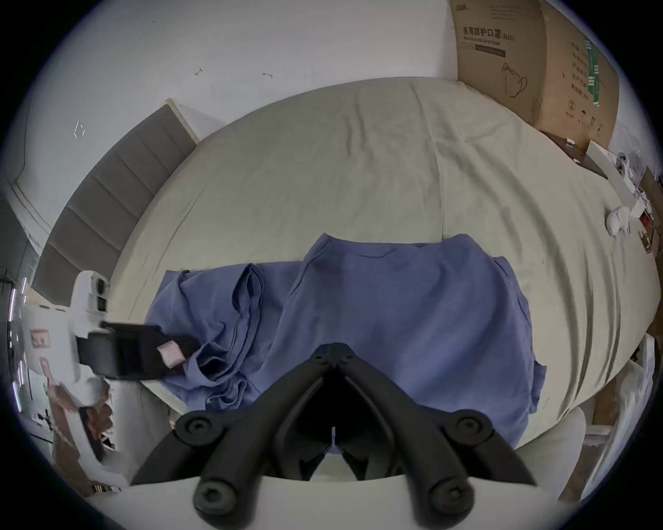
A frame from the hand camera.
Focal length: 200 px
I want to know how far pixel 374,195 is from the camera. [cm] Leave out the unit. 22.6
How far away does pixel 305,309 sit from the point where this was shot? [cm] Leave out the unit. 16.3
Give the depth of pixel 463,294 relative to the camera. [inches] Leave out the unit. 5.3
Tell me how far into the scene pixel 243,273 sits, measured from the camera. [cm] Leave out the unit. 18.8
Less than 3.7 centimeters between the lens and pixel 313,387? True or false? False
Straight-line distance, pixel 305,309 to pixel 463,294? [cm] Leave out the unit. 13.3
